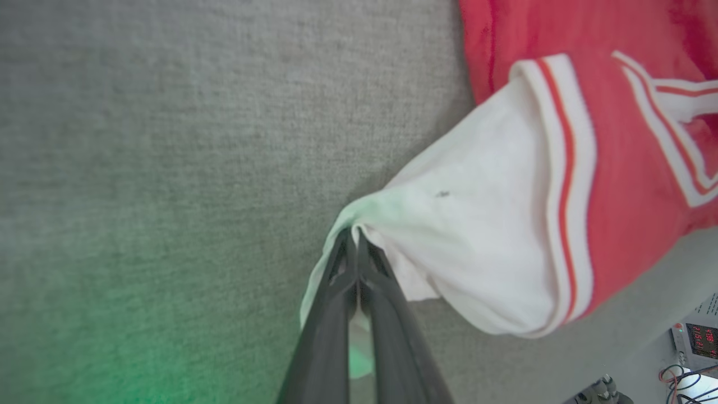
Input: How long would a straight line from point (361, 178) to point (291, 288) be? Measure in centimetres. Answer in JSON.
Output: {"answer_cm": 3.7}
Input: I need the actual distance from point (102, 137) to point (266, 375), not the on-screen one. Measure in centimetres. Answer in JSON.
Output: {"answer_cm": 7.6}
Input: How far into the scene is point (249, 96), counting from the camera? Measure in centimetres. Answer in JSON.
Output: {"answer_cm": 7.1}
